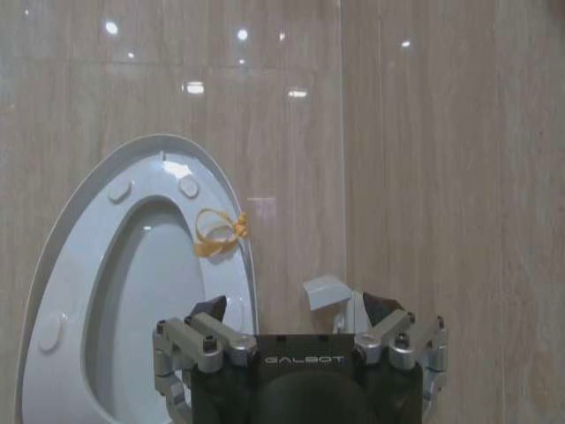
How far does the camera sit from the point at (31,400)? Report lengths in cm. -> 40.6
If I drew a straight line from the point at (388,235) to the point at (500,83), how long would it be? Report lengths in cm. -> 29.1
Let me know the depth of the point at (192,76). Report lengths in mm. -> 799
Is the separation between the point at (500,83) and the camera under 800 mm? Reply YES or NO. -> YES.
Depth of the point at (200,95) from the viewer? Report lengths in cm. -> 79.8
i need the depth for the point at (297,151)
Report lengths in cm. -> 82.6
